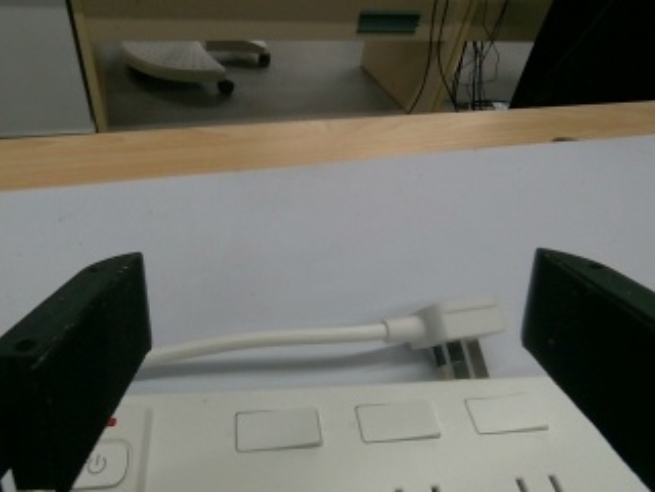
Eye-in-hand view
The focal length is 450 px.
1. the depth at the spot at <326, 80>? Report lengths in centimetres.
around 185 cm
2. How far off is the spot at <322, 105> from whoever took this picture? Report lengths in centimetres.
around 169 cm
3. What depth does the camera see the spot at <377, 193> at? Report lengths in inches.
around 12 in
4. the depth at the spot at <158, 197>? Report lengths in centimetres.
around 27 cm
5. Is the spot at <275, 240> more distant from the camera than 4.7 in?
yes
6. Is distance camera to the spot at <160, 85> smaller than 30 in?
no
